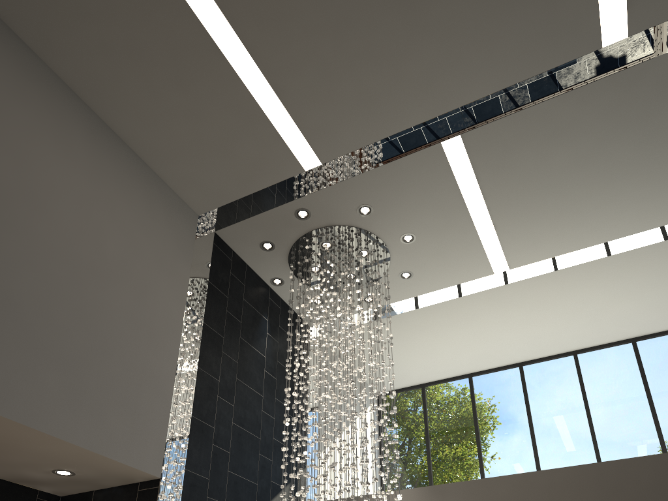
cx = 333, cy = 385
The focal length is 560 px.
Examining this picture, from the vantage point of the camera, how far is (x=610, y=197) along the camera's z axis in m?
6.25

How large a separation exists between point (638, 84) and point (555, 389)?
5.00 m

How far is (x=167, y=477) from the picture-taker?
16.9ft

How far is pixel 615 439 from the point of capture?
8.40 m

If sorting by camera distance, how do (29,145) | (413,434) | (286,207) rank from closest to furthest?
1. (29,145)
2. (286,207)
3. (413,434)

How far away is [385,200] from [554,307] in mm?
3338

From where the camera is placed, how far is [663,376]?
8451 mm

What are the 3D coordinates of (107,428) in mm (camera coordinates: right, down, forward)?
(-1867, 352, 4647)

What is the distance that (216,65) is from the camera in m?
4.88

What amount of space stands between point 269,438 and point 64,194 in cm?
342

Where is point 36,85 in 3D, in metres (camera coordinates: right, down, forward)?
(-2.50, -2.52, 4.73)

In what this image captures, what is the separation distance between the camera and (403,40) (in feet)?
15.4

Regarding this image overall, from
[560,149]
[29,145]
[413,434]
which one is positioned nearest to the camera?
[29,145]

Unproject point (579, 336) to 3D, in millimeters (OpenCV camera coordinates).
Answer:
(3851, -774, 8821)

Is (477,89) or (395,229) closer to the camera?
(477,89)

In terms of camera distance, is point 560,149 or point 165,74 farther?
point 560,149

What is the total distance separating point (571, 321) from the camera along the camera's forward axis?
846 centimetres

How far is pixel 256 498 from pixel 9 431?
9.37ft

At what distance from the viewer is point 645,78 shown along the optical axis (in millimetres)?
4992

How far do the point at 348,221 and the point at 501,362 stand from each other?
430 cm

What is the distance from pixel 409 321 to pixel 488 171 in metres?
2.90

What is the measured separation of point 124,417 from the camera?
4838 mm

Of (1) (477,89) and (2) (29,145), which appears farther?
(1) (477,89)
